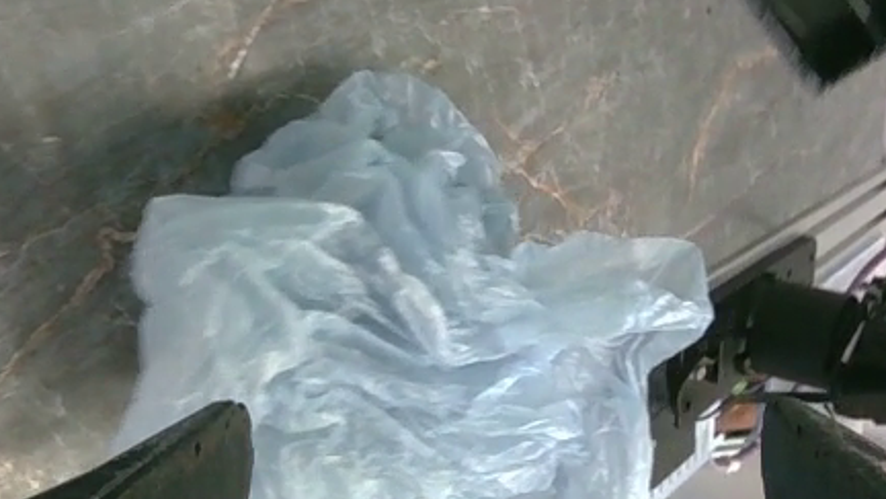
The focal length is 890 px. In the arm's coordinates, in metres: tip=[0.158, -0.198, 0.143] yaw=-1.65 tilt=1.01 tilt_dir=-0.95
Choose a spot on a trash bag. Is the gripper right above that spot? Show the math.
Trash bag: at (435, 350)
Where the gripper would land: (317, 360)
Offset right in the picture ≈ 0.024 m
Offset up in the picture ≈ -0.003 m
Picture right, in the arm's axes = (cos(yaw), sin(yaw)) = (cos(-1.65), sin(-1.65)) = (-0.079, -0.997)
Picture up, in the arm's axes = (-sin(yaw), cos(yaw)) = (0.997, -0.079)
Move = offset right * picture right + offset up * picture up = 0.024 * (-0.079, -0.997) + (-0.003) * (0.997, -0.079) = (-0.005, -0.024) m
Goal = tip + move = (0.158, -0.198) + (-0.005, -0.024) = (0.153, -0.222) m
Distance to move = sqrt((-0.005)^2 + (-0.024)^2) = 0.025 m
Lined up (within 0.02 m)? 0.025 >= 0.02, so no
